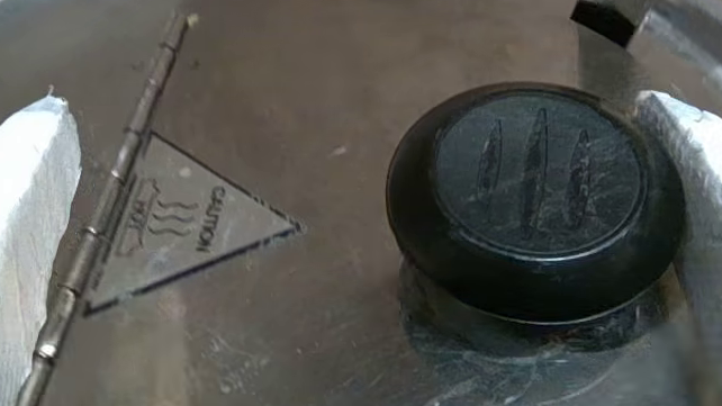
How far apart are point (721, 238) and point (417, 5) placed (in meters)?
0.106

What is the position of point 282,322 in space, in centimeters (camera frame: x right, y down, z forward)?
(-1.5, 2.2, 13.5)

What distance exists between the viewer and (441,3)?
7.41 inches

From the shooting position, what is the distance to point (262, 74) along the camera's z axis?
0.169 m

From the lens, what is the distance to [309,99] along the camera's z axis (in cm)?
16.6

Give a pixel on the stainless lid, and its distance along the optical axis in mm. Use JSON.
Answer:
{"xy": [291, 378], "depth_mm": 129}

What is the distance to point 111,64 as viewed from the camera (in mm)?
166

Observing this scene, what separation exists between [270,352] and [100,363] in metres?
0.030

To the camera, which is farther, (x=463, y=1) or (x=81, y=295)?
(x=463, y=1)

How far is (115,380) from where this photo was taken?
0.413ft

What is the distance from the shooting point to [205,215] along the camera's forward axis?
0.478 ft

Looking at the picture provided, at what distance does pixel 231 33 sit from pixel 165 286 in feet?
0.229

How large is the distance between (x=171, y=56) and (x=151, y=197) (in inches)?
1.58

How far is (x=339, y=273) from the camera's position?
0.142 m

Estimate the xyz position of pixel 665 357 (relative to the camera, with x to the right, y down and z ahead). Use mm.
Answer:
(53, 27, 136)

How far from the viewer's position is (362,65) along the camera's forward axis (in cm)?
17.3
